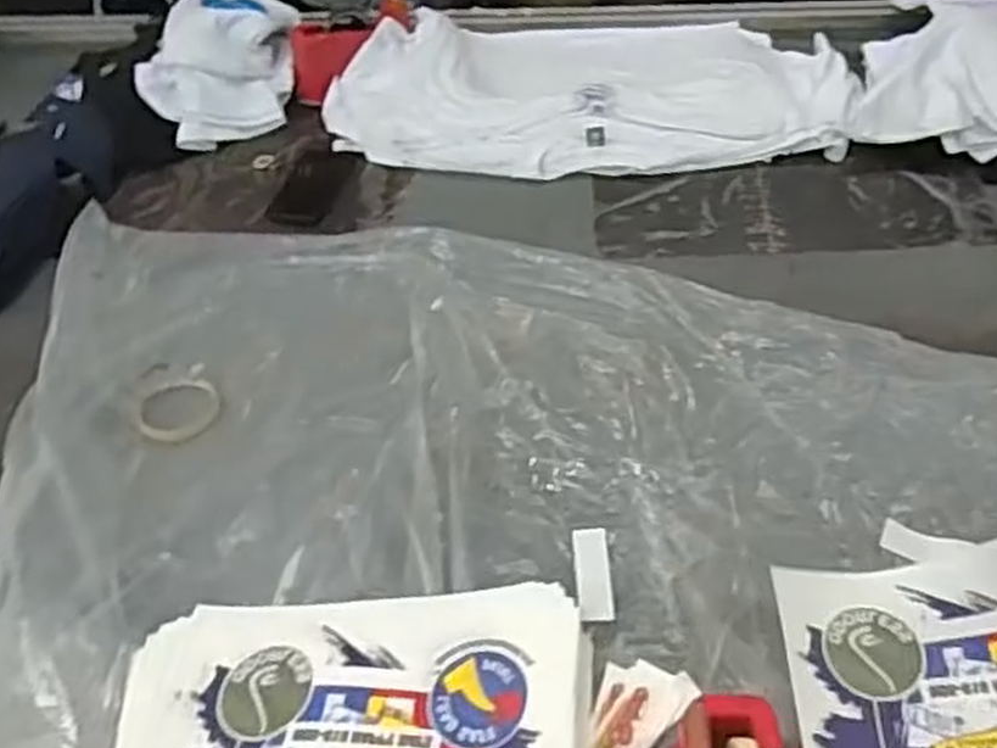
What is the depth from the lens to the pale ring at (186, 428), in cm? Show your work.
Edges: (135, 409), (222, 409)
Physical size across the line of sight ≈ 9.1 cm
Size in the image = 222 - 135 = 87 px
Focal length ≈ 950 px
Depth = focal length × physical size / size in the image = 950 × 9.1 / 87 = 99.4 cm
